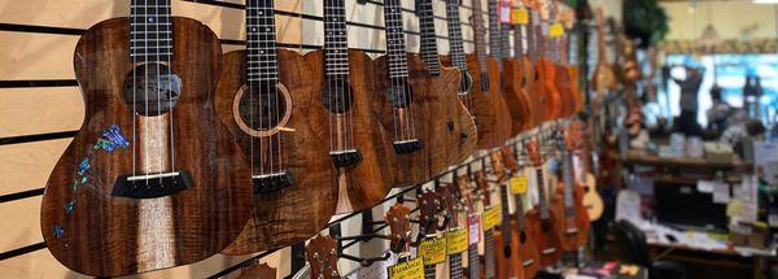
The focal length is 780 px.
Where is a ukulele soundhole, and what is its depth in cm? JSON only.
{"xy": [152, 88], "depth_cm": 83.3}
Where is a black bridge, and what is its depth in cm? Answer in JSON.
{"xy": [152, 184], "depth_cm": 82.0}
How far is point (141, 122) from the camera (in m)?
0.824
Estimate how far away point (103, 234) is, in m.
0.796
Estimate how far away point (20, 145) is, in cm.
86.5
